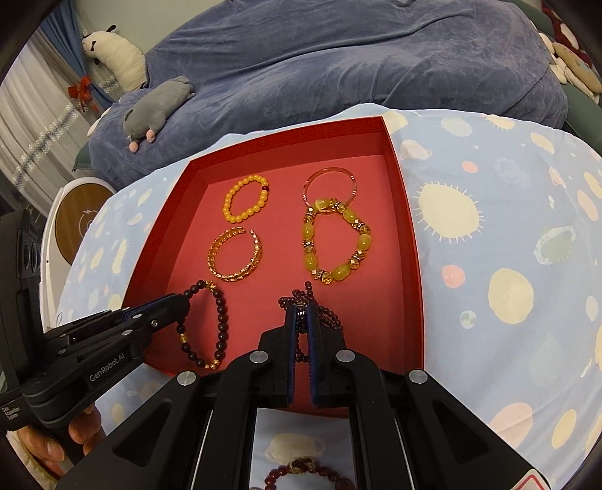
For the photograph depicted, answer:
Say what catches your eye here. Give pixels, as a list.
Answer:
- seventh bracelet (305, 475)

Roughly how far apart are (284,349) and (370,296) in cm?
9.3

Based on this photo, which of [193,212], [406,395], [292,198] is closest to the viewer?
[406,395]

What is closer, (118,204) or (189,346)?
(189,346)

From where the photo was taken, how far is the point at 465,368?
113mm

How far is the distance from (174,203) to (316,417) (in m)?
0.26

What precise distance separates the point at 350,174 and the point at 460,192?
11.2 centimetres

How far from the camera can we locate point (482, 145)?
0.648 ft

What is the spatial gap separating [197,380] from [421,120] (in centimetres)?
33.6

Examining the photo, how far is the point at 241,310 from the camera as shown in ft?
0.61

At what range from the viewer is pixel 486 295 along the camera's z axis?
0.427ft

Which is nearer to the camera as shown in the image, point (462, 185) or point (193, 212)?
point (462, 185)

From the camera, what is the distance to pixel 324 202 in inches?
8.11

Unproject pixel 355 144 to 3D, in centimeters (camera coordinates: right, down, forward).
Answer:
(5.6, -11.5, 22.3)

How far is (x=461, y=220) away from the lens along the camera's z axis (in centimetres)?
16.5

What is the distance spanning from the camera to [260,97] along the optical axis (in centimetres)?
62.7

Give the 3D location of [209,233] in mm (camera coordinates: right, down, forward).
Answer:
(-105, -23, 247)

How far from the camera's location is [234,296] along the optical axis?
196 mm
